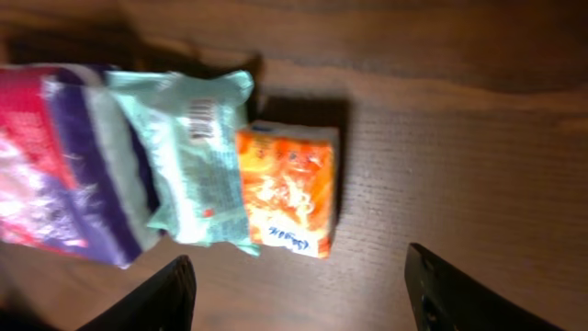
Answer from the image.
[request] Panning a tight window horizontally from the teal packet @ column 197, row 156 toward the red-and-purple packet @ column 55, row 165: is that a pan to the left or right?
[reply] Left
[request] To crop this photo so the teal packet @ column 197, row 156 is cut out but the red-and-purple packet @ column 55, row 165 stays in, which side should be trimmed: right or left?
[reply] Right
